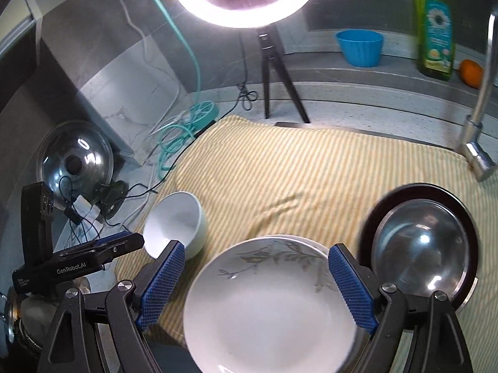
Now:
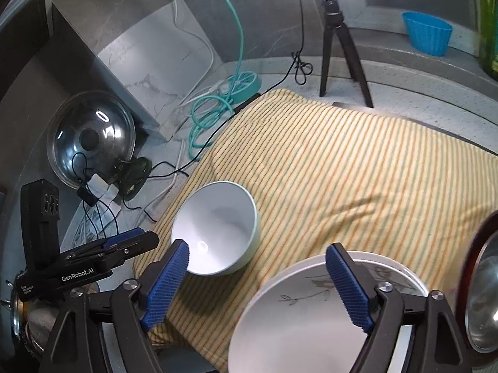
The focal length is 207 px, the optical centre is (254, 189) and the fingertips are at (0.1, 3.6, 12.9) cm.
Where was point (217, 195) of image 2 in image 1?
[175, 203]
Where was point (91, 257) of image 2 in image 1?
[83, 253]
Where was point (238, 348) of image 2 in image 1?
[190, 319]
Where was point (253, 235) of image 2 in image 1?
[197, 230]
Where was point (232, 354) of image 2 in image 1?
[186, 324]
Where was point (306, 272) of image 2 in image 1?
[235, 251]
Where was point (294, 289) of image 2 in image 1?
[230, 265]
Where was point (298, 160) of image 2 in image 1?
[240, 172]
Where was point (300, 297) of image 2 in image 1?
[235, 271]
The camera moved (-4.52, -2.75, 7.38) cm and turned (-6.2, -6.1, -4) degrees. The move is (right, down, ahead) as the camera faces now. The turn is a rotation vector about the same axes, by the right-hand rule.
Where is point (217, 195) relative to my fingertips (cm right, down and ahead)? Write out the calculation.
In image 1: (175, 203)
Lens distortion: small
With the camera's turn undone = (175, 203) rotated by (6.2, 6.1, 4) degrees = (199, 176)
Disparity in y = 176 − 195 = -19 px
Pixels from centre = 176 − 189 = -13 px
Depth = (focal length × move down − pixels from centre × move ahead) ÷ disparity = (207 × (-2.75) − (-13) × 7.38) ÷ (-19) = (-569.25 − (-95.94)) ÷ (-19) = -473.31 ÷ (-19) = 24.9 cm
Right of the camera = (x − centre x) × depth ÷ focal length = (217 − 254) × 24.9 ÷ 207 = -4.5 cm
Down from the camera = (y − centre y) × depth ÷ focal length = (195 − 189) × 24.9 ÷ 207 = 0.7 cm
From the fingertips = (right, down, depth) − fingertips = (-4.5, 0.7, 24.9) − (0.1, 3.6, 12.9) = (-4.6, -2.9, 12.0) cm
Between the fingers? no
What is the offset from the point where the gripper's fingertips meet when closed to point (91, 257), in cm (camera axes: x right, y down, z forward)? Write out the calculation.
In image 1: (83, 253)
Lens distortion: too large to triangulate
Estimated depth ≈ 12.4 cm
Right of the camera ≈ -13.6 cm
Down from the camera ≈ 5.6 cm
From the fingertips = (right, down, depth) − fingertips = (-13.6, 5.6, 12.4) − (0.1, 3.6, 12.9) = (-13.7, 2.0, -0.5) cm
Between the fingers? no
